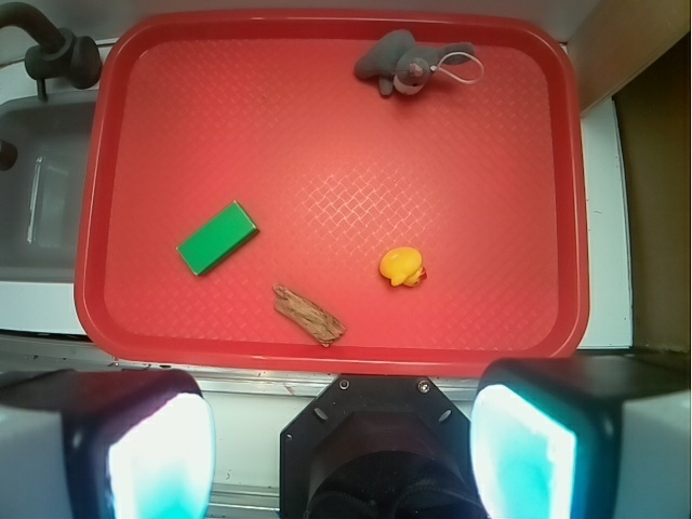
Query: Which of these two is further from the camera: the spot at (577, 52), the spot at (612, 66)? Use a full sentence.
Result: As for the spot at (577, 52) and the spot at (612, 66), the farther away is the spot at (577, 52).
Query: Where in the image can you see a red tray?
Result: (324, 347)
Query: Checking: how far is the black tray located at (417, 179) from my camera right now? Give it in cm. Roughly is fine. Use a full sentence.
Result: I can't tell, because I don't see any black tray.
